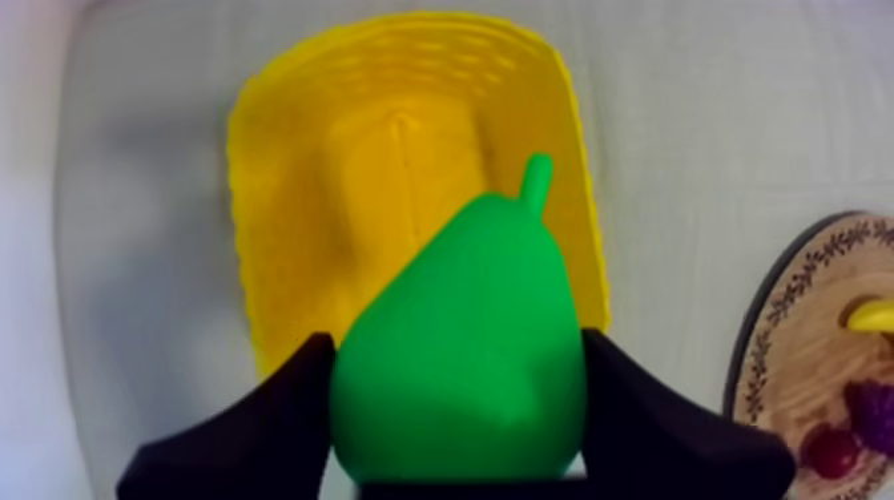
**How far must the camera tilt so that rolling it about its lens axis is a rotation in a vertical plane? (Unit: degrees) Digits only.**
88

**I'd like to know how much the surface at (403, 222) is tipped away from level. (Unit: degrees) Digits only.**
3

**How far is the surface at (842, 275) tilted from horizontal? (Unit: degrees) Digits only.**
9

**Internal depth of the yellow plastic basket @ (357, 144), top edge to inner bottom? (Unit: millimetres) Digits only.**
109

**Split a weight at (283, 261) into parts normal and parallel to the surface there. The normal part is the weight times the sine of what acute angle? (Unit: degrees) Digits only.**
8

